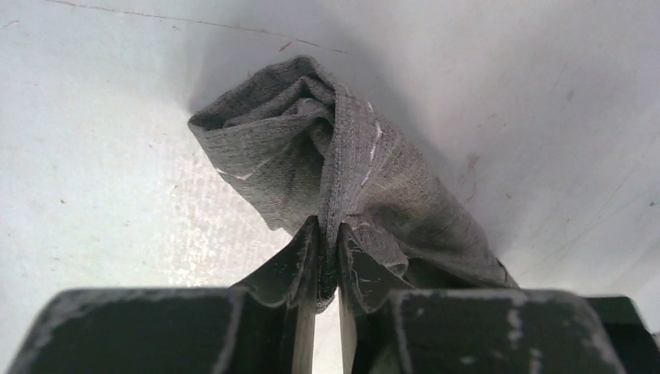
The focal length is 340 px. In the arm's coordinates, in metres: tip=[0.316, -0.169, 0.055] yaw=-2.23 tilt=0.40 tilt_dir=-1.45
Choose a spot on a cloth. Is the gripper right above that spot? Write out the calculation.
Cloth: pixel (306, 151)
Going straight down, the gripper lands at: (313, 196)
Offset right in the picture ≈ -0.001 m
Offset up in the picture ≈ 0.023 m
Picture right, in the arm's axes = (cos(yaw), sin(yaw)) = (cos(-2.23), sin(-2.23)) = (-0.612, -0.790)
Picture up, in the arm's axes = (-sin(yaw), cos(yaw)) = (0.790, -0.612)
Move = offset right × picture right + offset up × picture up = -0.001 × (-0.612, -0.790) + 0.023 × (0.790, -0.612) = (0.019, -0.013) m
Target = tip + move = (0.316, -0.169) + (0.019, -0.013) = (0.335, -0.182) m
Length of the move = √(0.019² + (-0.013)²) = 0.023 m
Lined up (within 0.02 m)? 0.023 ≥ 0.02, so no
